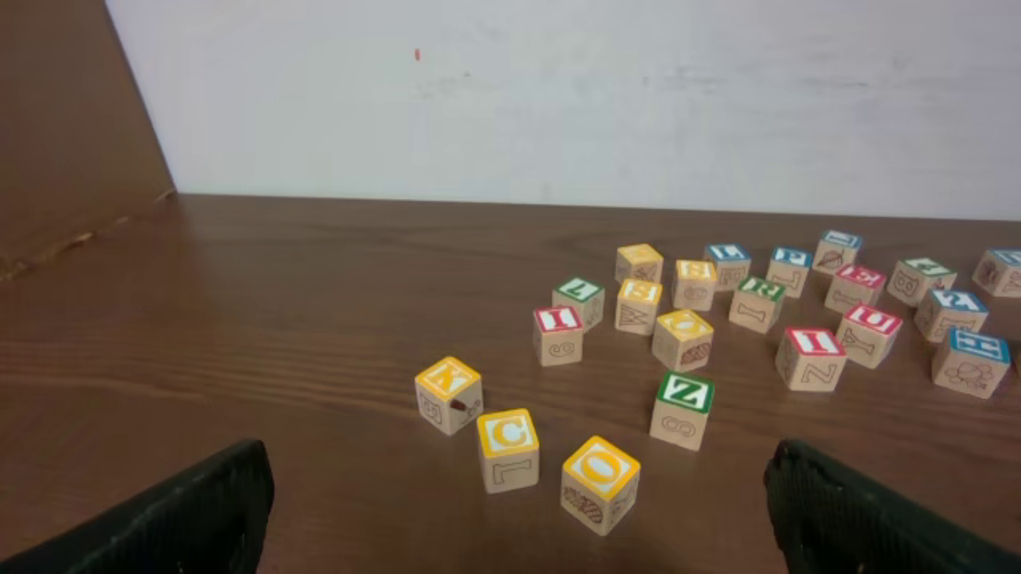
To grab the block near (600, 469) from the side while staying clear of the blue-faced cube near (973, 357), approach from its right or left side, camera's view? Left
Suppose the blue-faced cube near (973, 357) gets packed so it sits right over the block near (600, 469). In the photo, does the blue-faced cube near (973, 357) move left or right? Left
